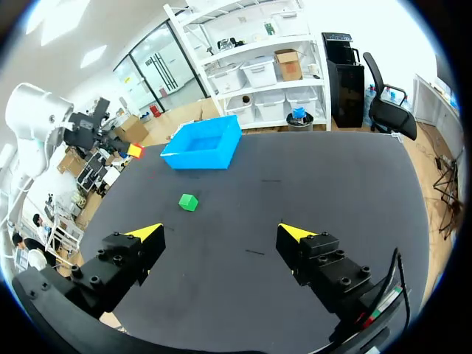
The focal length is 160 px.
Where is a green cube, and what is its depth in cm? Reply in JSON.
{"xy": [189, 201], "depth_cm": 35.1}
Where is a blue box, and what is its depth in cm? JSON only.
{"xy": [200, 158], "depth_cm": 41.6}
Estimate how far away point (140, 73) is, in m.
3.091
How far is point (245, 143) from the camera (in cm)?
46.4
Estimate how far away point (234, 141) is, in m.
0.454
